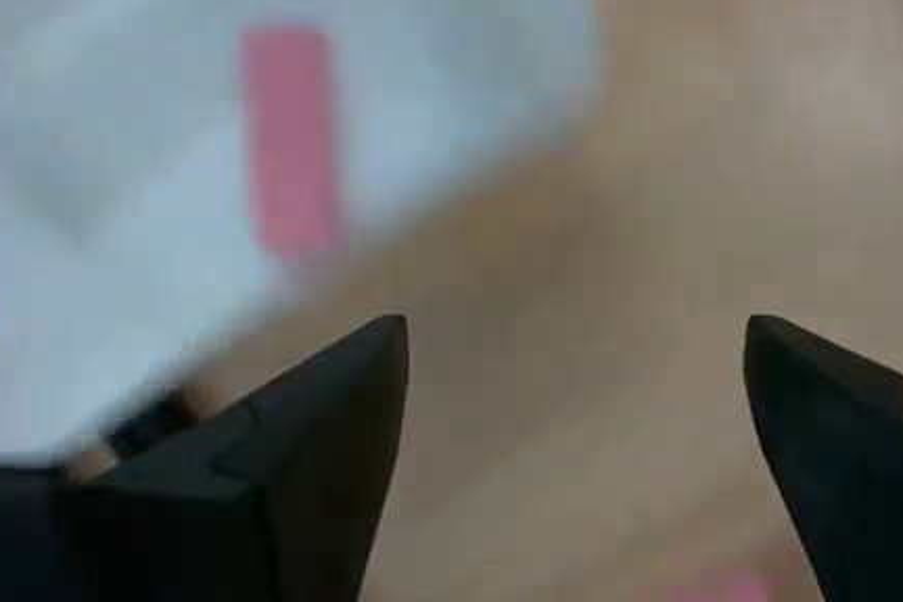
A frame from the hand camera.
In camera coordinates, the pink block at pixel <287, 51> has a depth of 23.8 centimetres.
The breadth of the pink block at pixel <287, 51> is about 3.1 centimetres.
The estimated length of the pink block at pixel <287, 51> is 8.2 centimetres.
